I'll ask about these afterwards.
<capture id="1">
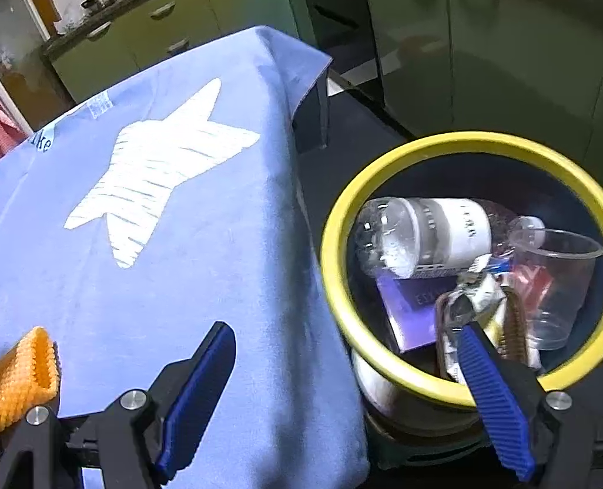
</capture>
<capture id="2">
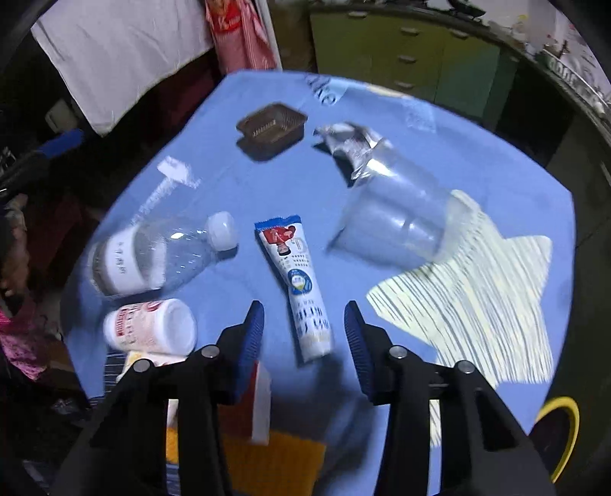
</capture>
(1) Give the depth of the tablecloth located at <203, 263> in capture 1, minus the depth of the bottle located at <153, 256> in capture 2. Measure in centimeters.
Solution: 5.1 cm
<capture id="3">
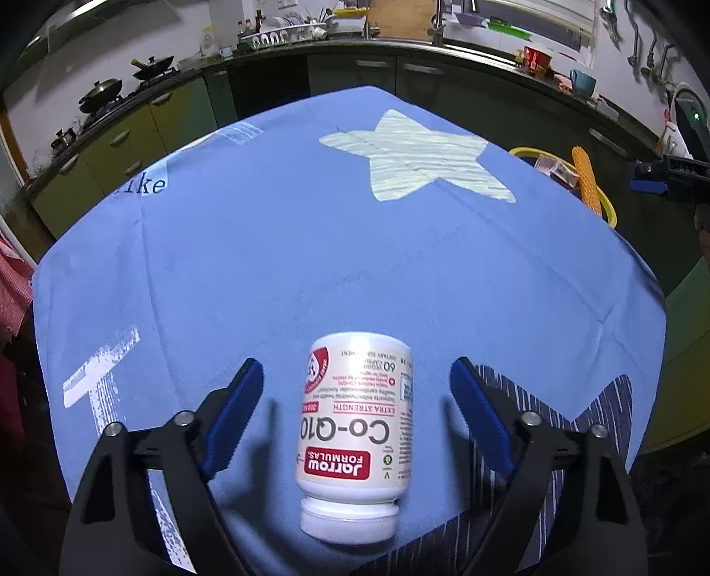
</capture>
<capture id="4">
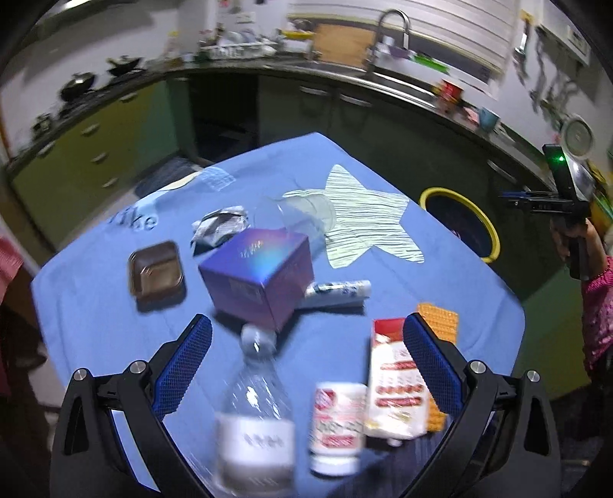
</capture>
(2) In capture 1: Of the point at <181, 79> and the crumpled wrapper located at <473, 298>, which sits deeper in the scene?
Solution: The point at <181, 79>
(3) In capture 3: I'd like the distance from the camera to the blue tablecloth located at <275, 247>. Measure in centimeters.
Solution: 19.6 cm
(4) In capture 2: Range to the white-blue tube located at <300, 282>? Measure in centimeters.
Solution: 15.4 cm
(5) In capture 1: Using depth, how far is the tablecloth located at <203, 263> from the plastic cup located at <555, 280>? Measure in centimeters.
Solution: 29.1 cm
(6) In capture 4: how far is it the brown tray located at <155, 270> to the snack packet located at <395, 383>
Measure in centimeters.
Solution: 29.8 cm
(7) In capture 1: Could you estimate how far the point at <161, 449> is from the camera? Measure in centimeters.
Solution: 6.4 cm
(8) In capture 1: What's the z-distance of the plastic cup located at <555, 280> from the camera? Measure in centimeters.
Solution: 26.3 cm
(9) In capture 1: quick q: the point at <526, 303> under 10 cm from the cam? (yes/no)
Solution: No
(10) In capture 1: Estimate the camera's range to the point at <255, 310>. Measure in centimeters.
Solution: 19.5 cm
